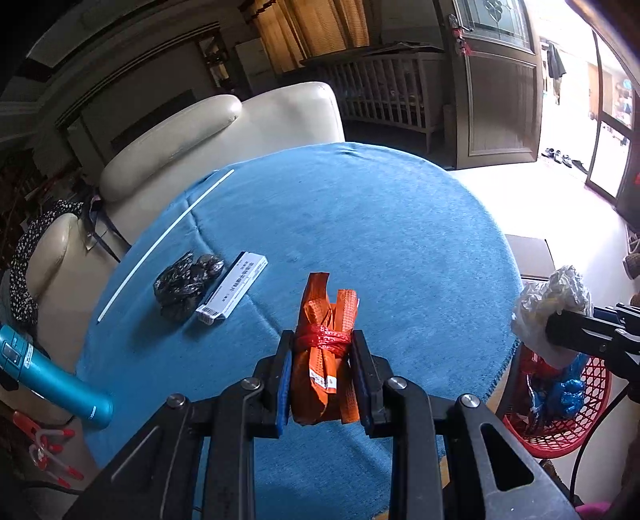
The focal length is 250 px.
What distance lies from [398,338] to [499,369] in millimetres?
113

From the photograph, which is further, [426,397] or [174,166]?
[174,166]

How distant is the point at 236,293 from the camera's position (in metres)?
0.31

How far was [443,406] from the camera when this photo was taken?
0.07 meters

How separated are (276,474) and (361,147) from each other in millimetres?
640

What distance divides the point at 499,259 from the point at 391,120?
2000 mm

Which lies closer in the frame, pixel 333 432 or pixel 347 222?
pixel 333 432

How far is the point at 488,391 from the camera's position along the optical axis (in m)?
0.17

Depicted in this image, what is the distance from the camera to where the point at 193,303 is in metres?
0.31

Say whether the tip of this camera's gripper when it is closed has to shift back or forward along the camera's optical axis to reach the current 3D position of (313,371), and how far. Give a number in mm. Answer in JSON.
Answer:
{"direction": "back", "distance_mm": 41}

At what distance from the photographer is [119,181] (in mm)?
500

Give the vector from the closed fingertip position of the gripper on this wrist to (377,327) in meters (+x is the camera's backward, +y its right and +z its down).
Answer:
(-0.118, 0.060, 0.020)

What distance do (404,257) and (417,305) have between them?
0.07 meters

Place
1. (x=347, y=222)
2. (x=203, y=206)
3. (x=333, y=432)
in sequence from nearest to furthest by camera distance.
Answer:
(x=333, y=432) < (x=347, y=222) < (x=203, y=206)

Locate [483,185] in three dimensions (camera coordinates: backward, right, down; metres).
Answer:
(-1.284, 1.081, -0.589)

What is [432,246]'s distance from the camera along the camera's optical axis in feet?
0.97

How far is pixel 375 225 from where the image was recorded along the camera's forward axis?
0.35 meters

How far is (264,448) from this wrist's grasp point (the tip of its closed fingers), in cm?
15.5

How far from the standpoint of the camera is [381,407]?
0.243 ft

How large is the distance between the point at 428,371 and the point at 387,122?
219.1 centimetres

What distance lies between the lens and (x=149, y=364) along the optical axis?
0.28m

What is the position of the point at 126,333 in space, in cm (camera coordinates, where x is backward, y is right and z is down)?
(-34.1, -35.9, 11.0)

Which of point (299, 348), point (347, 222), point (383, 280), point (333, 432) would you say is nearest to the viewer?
point (299, 348)

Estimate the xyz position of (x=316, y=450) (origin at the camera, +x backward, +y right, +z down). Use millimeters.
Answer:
(-181, -3, 158)

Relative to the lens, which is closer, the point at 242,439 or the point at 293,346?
the point at 242,439

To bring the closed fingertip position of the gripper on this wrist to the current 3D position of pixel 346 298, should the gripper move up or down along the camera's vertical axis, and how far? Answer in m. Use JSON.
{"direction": "up", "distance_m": 0.022}

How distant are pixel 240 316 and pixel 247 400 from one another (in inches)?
9.55
